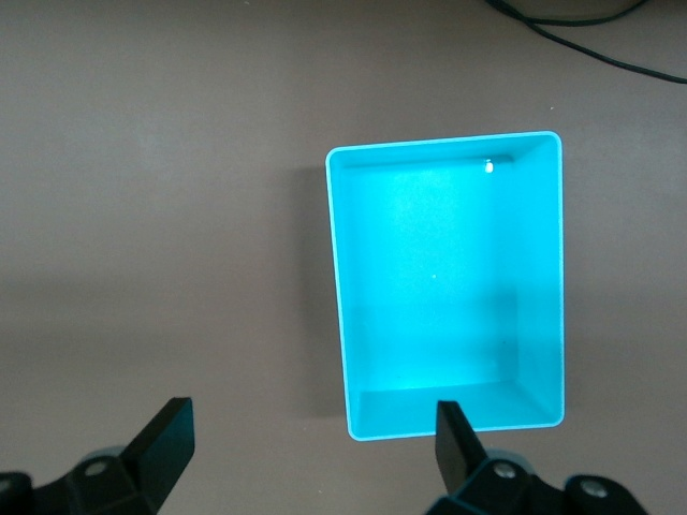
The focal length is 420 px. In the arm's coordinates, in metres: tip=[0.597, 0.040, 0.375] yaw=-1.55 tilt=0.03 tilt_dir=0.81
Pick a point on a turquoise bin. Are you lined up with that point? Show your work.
Turquoise bin: pixel (447, 225)
Going straight down, the gripper lands at: (338, 292)
Offset right in the picture ≈ 0.135 m
Offset up in the picture ≈ 0.064 m
Picture right, in the arm's axes = (cos(yaw), sin(yaw)) = (cos(-1.55), sin(-1.55)) = (0.021, -1.000)
Picture up, in the arm's axes = (-sin(yaw), cos(yaw)) = (1.000, 0.021)
Move = offset right × picture right + offset up × picture up = 0.135 × (0.021, -1.000) + 0.064 × (1.000, 0.021) = (0.067, -0.134) m
New position = tip + move = (0.597, 0.040) + (0.067, -0.134) = (0.664, -0.094) m
Length of the move = √(0.067² + (-0.134)²) = 0.150 m
Lined up (within 0.02 m)? 0.150 ≥ 0.02, so no
